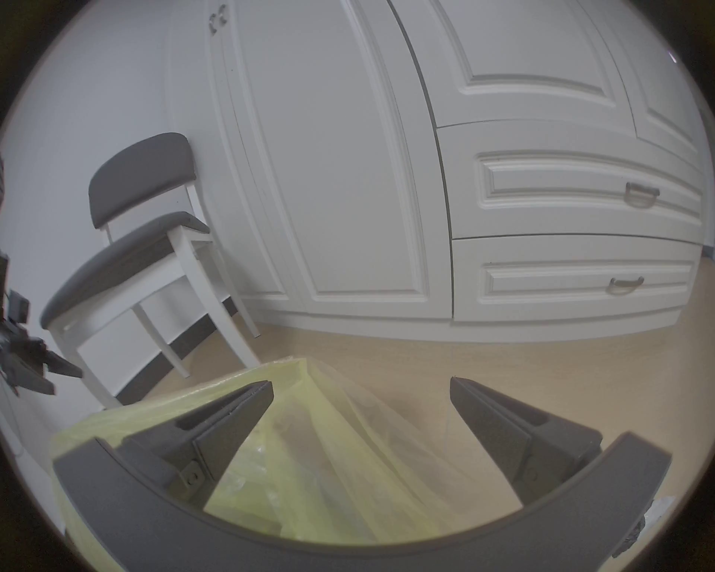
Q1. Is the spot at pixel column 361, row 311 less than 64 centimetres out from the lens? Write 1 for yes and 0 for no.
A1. 1

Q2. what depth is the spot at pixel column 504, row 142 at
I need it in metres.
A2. 0.195

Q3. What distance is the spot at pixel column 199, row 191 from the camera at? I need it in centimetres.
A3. 48.1

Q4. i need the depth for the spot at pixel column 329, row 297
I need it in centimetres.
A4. 50.2

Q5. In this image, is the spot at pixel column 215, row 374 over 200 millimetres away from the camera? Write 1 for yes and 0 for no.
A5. 1

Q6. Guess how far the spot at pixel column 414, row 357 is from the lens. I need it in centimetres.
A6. 43.5

